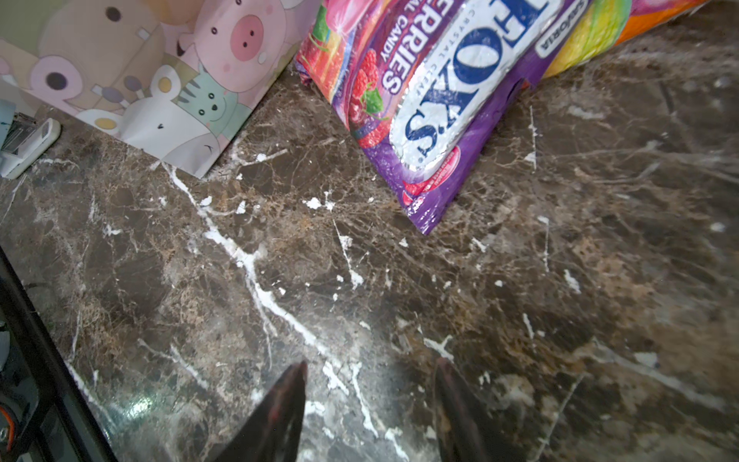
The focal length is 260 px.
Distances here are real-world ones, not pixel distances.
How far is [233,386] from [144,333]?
0.099 m

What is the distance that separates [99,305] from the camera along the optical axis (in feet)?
0.753

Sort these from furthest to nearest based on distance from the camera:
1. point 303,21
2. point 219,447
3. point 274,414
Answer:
point 303,21 > point 219,447 > point 274,414

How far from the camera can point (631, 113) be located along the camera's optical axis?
0.124 meters

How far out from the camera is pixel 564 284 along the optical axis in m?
0.119

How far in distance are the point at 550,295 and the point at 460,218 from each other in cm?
5.3

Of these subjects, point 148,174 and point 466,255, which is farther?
point 148,174

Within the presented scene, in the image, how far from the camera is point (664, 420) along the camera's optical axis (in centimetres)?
9.9

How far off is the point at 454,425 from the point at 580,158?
0.129 m

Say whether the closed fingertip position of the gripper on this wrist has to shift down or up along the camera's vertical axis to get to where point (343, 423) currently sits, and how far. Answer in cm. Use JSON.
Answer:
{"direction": "down", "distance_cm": 4.7}

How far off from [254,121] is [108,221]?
18.1 centimetres

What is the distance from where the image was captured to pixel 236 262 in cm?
18.6

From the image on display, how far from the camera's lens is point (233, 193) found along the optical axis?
0.202 m

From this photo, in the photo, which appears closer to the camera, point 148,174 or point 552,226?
point 552,226

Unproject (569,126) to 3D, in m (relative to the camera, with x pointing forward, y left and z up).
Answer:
(0.132, -0.103, 0.049)

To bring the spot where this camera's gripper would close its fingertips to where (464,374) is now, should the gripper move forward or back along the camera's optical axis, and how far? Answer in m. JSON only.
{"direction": "forward", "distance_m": 0.030}

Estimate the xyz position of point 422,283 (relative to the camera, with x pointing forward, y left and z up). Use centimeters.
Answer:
(14.0, -2.9, -2.8)

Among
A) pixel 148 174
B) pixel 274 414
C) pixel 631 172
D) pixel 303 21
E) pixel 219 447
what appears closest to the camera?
pixel 274 414

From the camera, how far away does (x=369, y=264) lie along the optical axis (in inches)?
5.98

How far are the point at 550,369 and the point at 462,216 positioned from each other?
0.076 metres

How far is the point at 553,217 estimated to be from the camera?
0.413ft

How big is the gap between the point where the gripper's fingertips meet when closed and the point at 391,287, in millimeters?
56

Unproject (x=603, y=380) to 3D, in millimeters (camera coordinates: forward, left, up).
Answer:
(107, -97, -59)

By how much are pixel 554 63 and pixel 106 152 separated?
0.408m

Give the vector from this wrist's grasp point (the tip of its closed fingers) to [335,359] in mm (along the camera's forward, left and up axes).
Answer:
(53, 18, -19)

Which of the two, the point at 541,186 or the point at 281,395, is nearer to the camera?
the point at 281,395

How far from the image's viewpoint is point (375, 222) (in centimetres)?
15.6
